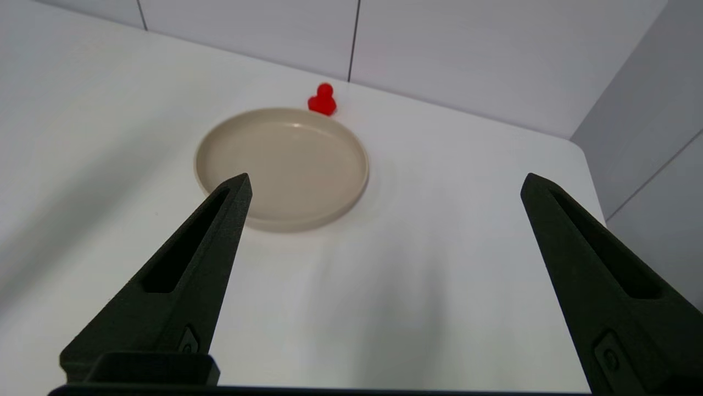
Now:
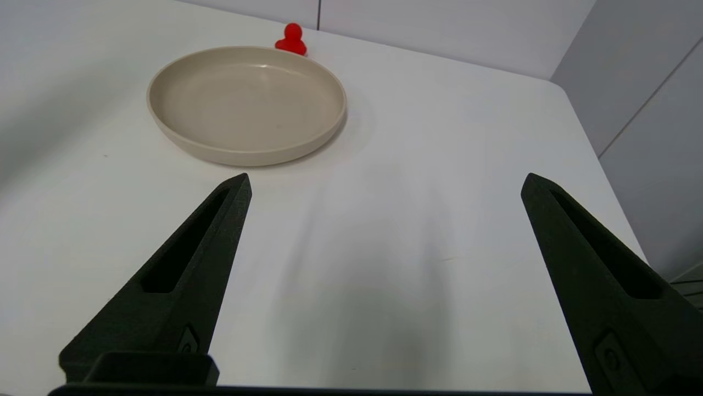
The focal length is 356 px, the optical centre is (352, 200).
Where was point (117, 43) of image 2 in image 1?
[169, 96]
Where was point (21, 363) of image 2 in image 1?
out of view
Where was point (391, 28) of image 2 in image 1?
[418, 83]
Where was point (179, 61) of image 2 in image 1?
[222, 123]
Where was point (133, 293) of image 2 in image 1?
on the gripper
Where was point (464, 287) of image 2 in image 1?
[465, 363]
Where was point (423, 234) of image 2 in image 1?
[431, 305]
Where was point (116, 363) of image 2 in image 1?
on the gripper
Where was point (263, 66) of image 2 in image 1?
[296, 125]
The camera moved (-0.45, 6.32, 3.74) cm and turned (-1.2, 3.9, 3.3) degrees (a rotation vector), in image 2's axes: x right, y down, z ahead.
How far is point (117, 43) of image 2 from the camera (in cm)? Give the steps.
In image 1: (169, 96)
Lens distortion: small
With the camera's turn undone = (169, 96) rotated by (1.2, -3.9, -3.3) degrees = (130, 96)
Disparity in y = 96 - 43 = 53 px
Pixels from centre = 96 - 200 = -104 px
Depth = (focal length * move down - pixels from centre * move ahead) / disparity = (356 * 6.32 - (-104) * 3.74) / 53 = (2249.92 - (-388.96)) / 53 = 2638.88 / 53 = 49.8 cm
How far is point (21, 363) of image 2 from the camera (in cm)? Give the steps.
In image 1: out of view, so can't triangulate
Depth by eye ≈ 20.8 cm
